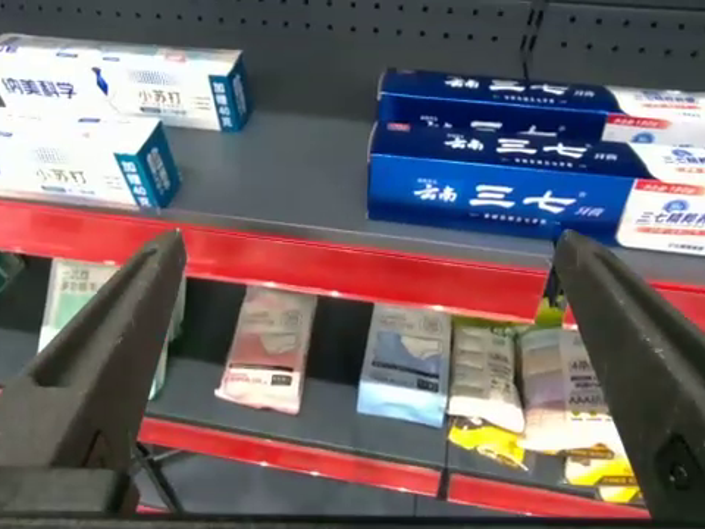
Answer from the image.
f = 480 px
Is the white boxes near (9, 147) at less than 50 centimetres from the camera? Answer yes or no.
yes
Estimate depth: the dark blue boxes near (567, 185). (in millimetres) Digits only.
297
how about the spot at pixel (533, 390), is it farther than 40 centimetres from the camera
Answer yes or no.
yes
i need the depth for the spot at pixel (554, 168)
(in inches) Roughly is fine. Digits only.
12
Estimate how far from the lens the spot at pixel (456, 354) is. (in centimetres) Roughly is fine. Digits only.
69
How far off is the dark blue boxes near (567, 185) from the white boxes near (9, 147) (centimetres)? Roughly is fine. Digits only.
37
